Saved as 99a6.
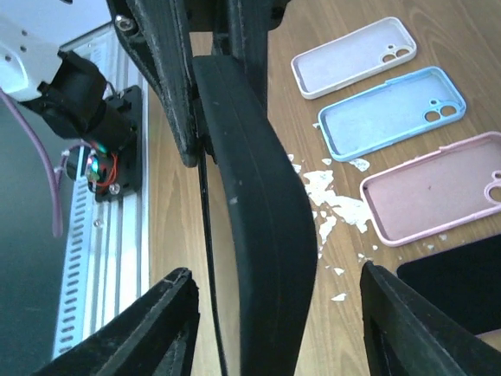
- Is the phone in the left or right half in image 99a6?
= right
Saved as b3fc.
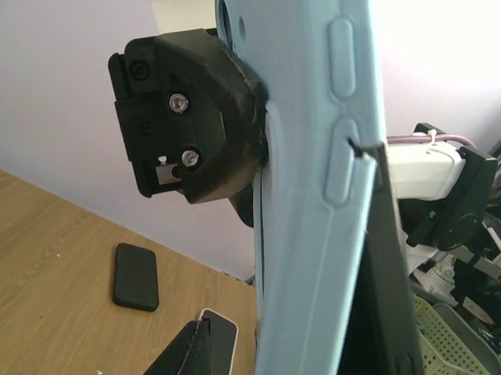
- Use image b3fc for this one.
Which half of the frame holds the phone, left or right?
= left
